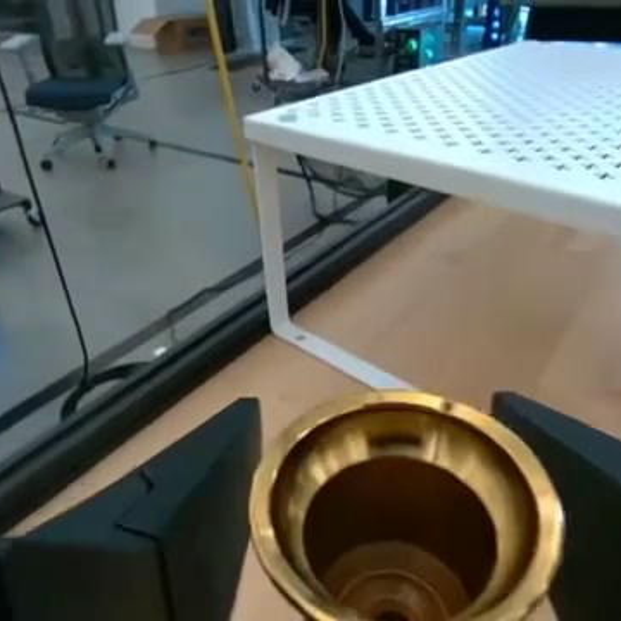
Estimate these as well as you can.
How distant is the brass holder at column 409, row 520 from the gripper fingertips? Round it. 2 cm
